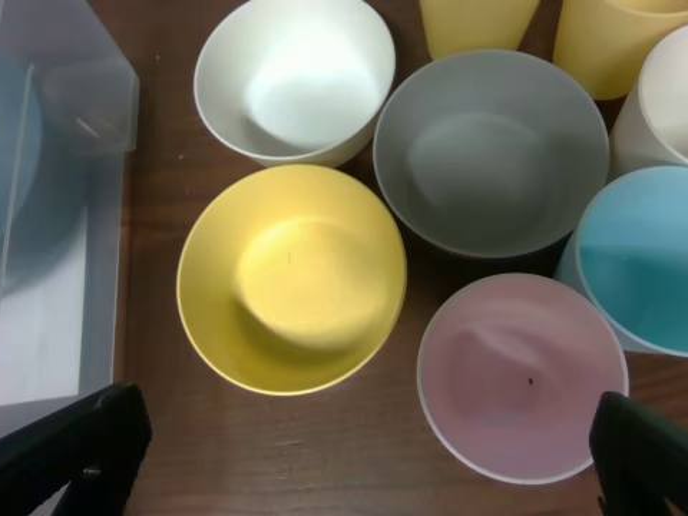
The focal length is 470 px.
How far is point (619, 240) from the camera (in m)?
0.243
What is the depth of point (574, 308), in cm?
18.1
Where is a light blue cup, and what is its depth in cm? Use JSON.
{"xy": [677, 260], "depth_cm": 23.0}
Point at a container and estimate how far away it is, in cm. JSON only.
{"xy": [27, 142], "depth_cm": 21.4}
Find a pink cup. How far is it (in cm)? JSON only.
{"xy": [521, 359], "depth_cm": 24.8}
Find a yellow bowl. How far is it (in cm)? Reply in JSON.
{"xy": [291, 278], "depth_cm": 27.8}
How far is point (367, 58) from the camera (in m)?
0.297
